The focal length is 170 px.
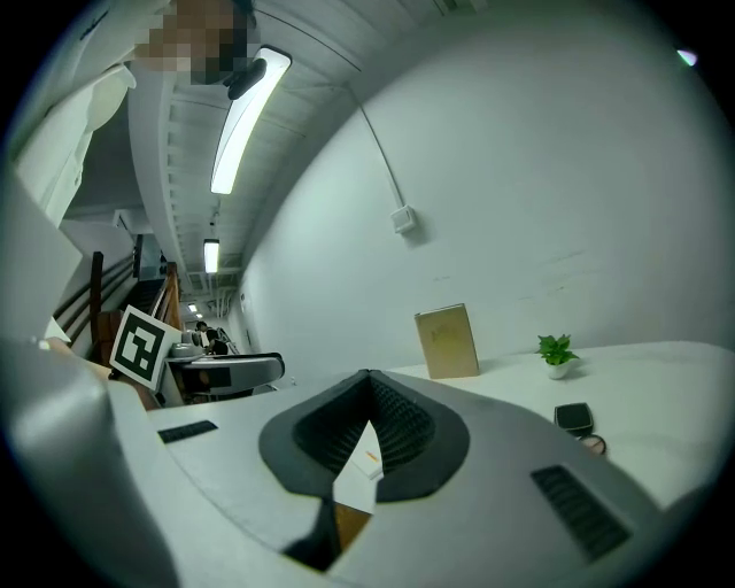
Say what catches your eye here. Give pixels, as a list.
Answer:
- compact (572, 418)

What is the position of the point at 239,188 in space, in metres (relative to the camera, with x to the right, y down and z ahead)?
(-1.597, -1.211, 1.654)

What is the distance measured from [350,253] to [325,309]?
45.6cm

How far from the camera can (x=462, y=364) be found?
48.5 cm

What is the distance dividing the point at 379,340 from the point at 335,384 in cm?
82.0

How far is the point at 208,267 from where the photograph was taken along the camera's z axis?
2.475m

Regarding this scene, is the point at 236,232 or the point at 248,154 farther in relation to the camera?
the point at 236,232

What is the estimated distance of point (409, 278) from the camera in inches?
28.98

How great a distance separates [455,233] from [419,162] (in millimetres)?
360

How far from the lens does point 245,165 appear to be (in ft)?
4.530

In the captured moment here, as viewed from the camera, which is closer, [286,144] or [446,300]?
[446,300]

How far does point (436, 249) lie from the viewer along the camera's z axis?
647 mm

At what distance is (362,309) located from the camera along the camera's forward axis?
0.941 meters

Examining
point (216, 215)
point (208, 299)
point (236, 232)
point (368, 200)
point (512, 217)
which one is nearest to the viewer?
point (512, 217)

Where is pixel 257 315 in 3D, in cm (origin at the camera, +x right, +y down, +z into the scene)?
(-190.8, 46.5, 263.3)

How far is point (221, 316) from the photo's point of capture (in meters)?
4.488

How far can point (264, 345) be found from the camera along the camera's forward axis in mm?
2562

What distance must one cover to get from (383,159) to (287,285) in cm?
136.8
